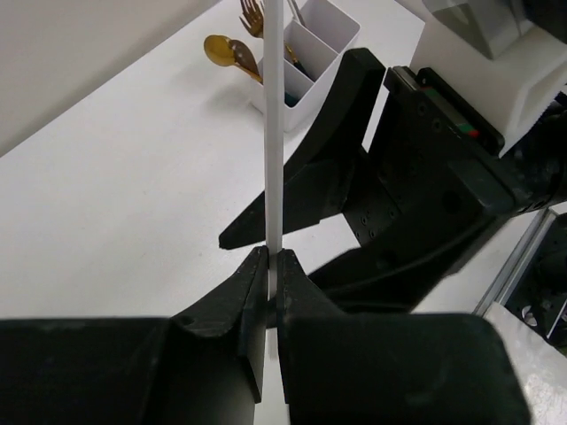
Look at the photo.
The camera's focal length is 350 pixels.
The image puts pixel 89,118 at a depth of fifty-six centimetres.
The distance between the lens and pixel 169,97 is fifty-nine centimetres.
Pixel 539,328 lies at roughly fifty-two centimetres from the camera.
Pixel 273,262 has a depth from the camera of fourteen centimetres.
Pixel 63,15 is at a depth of forty-seven centimetres.
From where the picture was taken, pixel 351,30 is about fifty-two centimetres away.
